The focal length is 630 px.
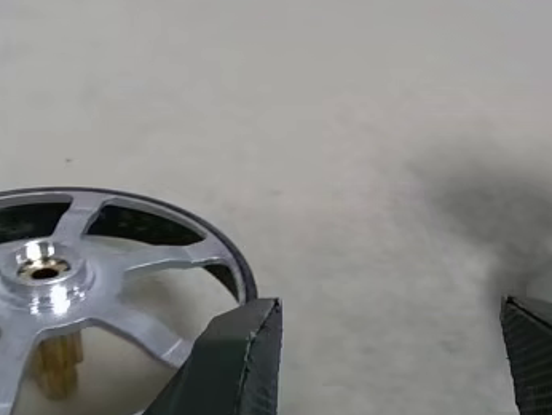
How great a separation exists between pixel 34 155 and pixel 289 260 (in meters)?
0.080

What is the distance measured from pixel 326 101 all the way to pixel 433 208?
0.068 metres

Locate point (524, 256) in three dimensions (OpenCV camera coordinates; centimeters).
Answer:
(9.9, 2.0, 24.5)

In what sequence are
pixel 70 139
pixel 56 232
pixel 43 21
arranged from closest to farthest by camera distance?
1. pixel 56 232
2. pixel 70 139
3. pixel 43 21

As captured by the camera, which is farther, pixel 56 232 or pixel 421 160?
pixel 421 160

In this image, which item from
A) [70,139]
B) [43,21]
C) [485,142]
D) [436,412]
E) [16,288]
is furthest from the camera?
[485,142]

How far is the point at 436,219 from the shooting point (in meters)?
0.241

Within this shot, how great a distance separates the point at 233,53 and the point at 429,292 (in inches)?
5.34

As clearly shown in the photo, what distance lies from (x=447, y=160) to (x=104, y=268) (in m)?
0.185

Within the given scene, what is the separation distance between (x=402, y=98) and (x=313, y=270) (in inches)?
5.51

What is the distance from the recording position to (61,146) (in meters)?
0.197

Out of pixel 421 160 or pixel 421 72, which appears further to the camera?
pixel 421 72

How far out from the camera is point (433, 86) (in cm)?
32.6

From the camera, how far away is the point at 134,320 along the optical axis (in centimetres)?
12.6

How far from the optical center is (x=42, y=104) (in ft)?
0.683

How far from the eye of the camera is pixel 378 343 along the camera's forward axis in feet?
0.597

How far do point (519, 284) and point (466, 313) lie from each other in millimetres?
36

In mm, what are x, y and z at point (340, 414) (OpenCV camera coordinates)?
(17, 54, 158)

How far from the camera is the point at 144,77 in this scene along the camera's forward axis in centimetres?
24.0

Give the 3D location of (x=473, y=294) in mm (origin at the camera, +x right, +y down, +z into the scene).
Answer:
(69, 31, 215)

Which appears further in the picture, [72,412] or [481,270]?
[481,270]

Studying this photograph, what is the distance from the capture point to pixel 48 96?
0.213m

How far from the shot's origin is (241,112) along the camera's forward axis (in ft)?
0.806
